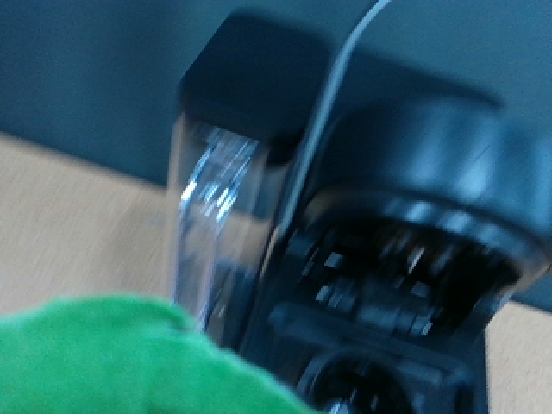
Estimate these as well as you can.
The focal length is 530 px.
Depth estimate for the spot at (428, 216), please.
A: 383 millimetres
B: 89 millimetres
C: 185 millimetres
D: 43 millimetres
C
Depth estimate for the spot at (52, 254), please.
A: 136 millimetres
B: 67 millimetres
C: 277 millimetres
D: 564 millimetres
D
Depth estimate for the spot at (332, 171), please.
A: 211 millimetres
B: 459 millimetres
A
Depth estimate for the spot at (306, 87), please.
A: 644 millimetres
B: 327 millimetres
B
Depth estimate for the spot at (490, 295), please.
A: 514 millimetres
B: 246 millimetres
B
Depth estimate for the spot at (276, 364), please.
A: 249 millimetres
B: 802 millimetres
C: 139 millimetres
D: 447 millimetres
A
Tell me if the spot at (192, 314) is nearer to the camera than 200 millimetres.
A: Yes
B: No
B
